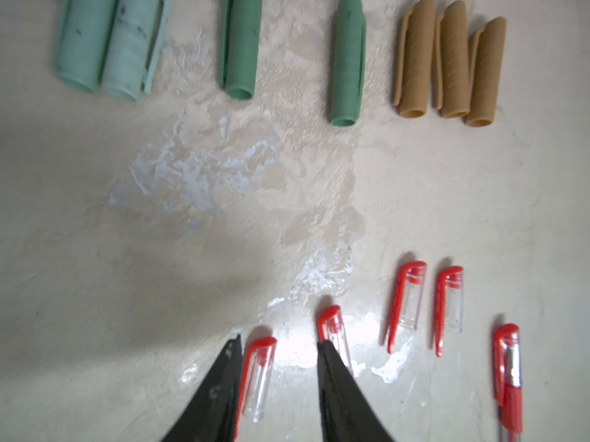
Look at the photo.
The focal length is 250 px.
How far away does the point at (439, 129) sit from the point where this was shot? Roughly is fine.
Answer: 15 centimeters.
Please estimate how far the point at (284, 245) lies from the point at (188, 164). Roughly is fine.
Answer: 6 centimeters.
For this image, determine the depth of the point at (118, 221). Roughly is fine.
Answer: 10 centimeters.
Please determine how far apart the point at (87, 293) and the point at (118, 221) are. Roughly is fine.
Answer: 3 centimeters.
